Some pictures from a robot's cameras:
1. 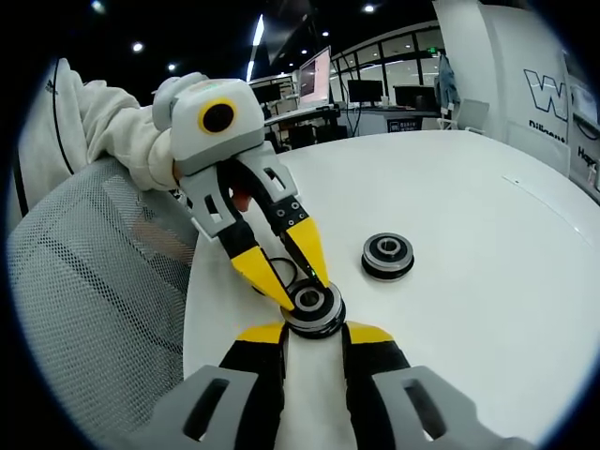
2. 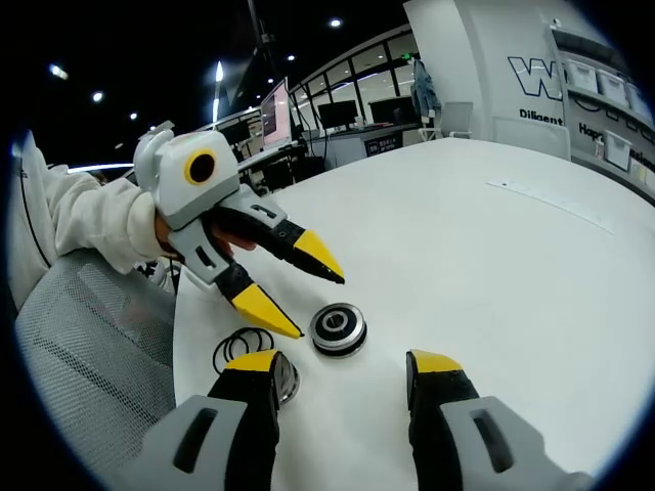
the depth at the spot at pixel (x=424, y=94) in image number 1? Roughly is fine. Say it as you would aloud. Eighty inches
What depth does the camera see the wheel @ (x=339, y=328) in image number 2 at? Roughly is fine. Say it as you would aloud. Six inches
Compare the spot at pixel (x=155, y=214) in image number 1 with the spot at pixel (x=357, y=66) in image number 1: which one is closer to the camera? The spot at pixel (x=155, y=214) in image number 1
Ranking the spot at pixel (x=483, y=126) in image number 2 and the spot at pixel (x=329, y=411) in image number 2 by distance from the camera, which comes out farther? The spot at pixel (x=483, y=126) in image number 2
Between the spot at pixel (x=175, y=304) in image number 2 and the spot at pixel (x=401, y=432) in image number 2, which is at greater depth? The spot at pixel (x=175, y=304) in image number 2
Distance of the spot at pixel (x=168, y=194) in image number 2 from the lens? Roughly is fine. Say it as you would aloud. Five inches
